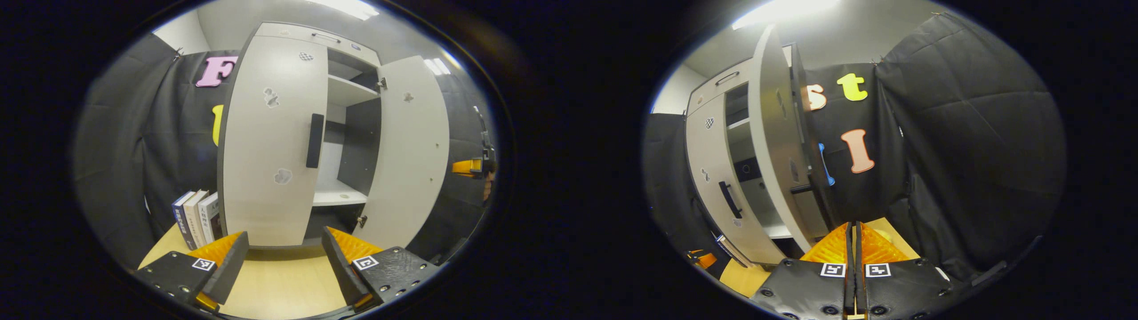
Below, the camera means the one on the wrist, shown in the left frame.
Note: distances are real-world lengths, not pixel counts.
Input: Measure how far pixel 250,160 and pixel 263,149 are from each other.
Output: 4.6 centimetres
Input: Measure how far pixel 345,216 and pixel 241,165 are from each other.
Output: 53.8 centimetres
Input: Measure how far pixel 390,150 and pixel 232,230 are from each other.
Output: 59.3 centimetres
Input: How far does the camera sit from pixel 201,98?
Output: 69.9 centimetres
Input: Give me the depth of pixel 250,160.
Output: 35.2 centimetres
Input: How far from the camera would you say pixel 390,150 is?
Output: 37.1 centimetres
